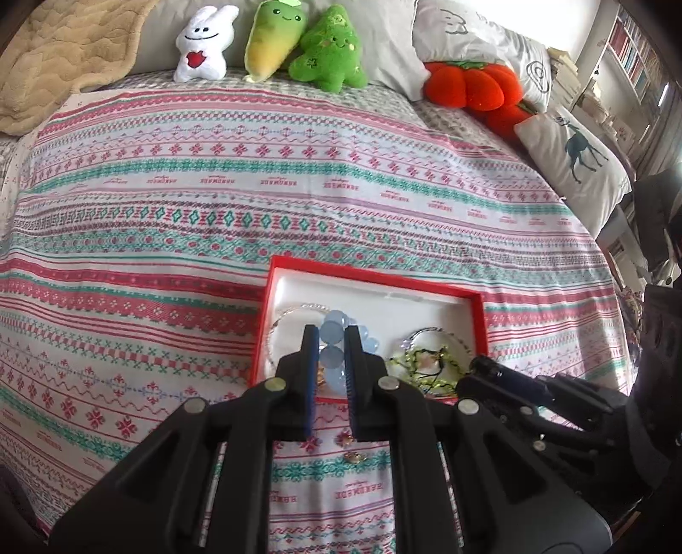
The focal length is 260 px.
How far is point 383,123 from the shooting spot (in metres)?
0.356

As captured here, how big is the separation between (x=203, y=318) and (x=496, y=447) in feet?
0.679

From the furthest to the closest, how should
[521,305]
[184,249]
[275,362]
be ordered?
[521,305] > [184,249] > [275,362]

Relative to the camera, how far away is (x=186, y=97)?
279 millimetres

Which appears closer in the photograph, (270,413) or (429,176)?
(270,413)

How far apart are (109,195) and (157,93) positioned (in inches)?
7.70

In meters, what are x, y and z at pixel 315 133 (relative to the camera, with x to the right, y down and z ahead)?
(-0.019, -0.176, 0.311)

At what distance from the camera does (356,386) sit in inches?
3.09

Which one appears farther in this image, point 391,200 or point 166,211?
point 391,200

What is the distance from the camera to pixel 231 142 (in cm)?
28.5

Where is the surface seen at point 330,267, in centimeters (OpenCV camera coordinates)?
(0.1, -0.1, 18.6)

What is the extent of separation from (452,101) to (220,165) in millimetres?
647

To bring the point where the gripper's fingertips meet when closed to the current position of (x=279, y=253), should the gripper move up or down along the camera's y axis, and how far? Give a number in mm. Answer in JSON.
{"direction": "up", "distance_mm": 48}

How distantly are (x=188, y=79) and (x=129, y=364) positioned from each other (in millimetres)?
512

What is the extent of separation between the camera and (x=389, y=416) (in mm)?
68

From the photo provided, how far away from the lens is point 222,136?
283mm

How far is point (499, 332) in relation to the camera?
0.250m

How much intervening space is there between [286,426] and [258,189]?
0.254 m

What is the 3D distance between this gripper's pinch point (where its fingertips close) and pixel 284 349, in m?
0.050

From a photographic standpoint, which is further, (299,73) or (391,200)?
(299,73)

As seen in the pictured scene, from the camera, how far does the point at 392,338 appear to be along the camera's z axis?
19.1cm

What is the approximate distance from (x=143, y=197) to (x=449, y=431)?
308mm

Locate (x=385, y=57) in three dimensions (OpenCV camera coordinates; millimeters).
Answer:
(136, -510, 473)

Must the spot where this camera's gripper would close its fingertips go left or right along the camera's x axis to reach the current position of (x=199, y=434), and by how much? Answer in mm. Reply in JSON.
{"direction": "left", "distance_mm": 36}

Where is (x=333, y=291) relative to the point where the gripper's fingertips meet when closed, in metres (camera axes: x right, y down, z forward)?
(0.003, -0.018, 0.064)

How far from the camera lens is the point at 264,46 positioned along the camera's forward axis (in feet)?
1.159

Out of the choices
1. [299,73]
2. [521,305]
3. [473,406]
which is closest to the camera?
[473,406]
